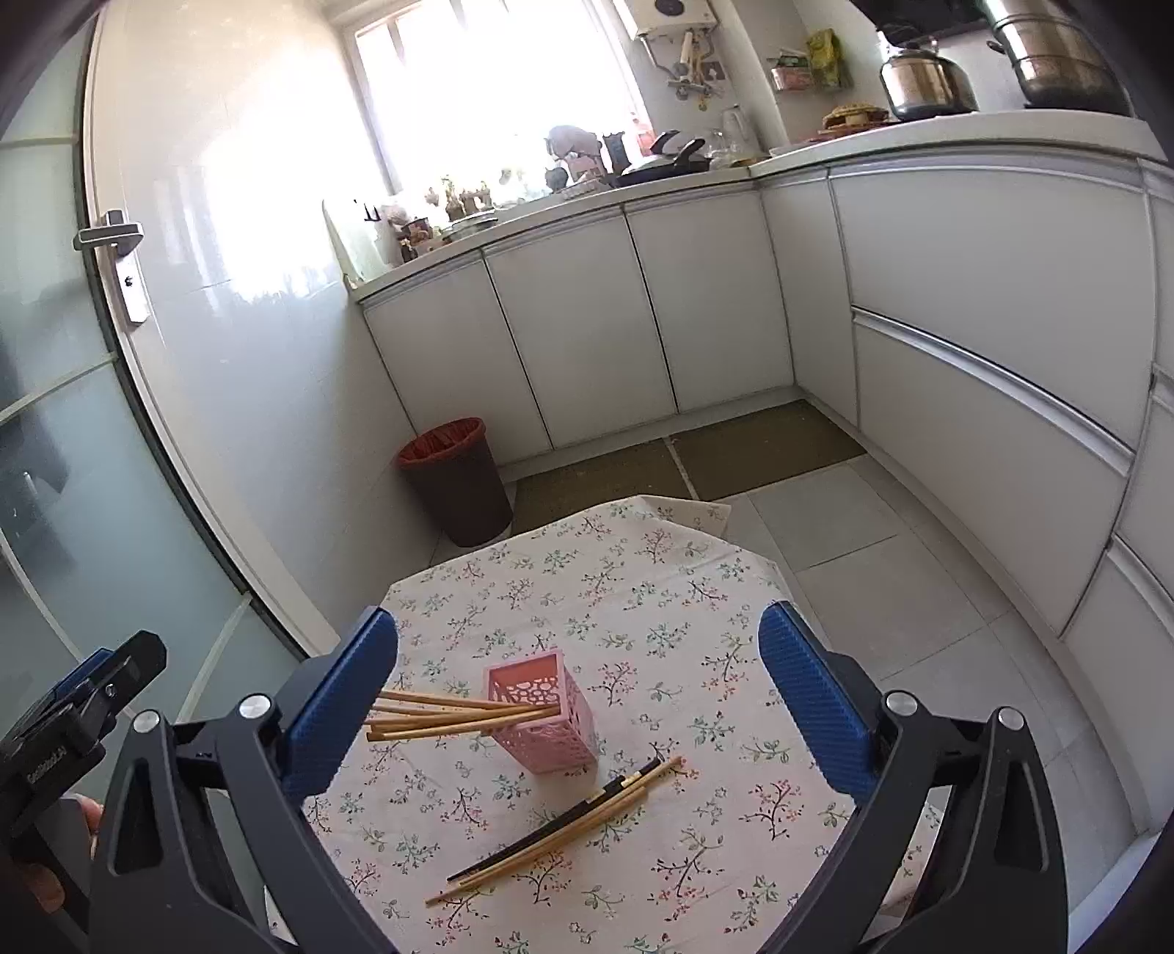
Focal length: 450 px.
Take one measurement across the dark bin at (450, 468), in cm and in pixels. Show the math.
Actual size ≈ 22.6 cm
Edge pixels: (419, 498), (497, 472)
Apparent size = √((497 - 419)² + (498 - 472)²) = 82 px
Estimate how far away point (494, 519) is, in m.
1.26
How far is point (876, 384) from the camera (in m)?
0.84
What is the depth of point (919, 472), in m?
0.75
